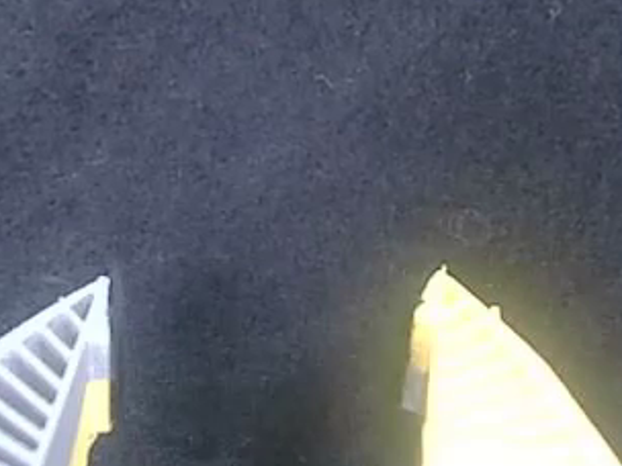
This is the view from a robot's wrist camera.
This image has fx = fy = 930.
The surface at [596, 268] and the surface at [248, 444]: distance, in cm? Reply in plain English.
The 3D distance between the surface at [596, 268] and the surface at [248, 444] comes to 6.9 cm.

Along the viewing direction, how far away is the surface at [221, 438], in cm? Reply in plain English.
From the viewpoint of this photo, the surface at [221, 438] is 16.1 cm away.

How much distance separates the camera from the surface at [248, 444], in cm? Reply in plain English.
The depth of the surface at [248, 444] is 16.2 cm.

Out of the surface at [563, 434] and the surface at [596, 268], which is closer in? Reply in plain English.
Comparing the surface at [563, 434] with the surface at [596, 268], the nearer to the camera is the surface at [563, 434].

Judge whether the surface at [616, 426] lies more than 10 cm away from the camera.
Yes

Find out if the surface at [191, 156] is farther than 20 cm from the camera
No

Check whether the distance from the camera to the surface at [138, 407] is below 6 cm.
No

